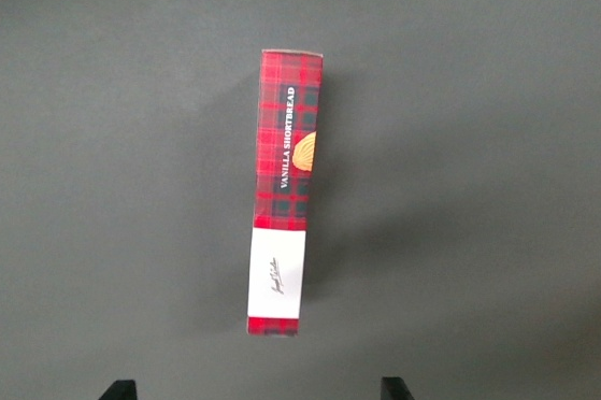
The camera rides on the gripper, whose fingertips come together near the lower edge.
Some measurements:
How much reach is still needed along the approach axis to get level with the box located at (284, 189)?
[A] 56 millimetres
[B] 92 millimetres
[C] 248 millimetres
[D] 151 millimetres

D

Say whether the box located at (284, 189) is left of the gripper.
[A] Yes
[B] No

B

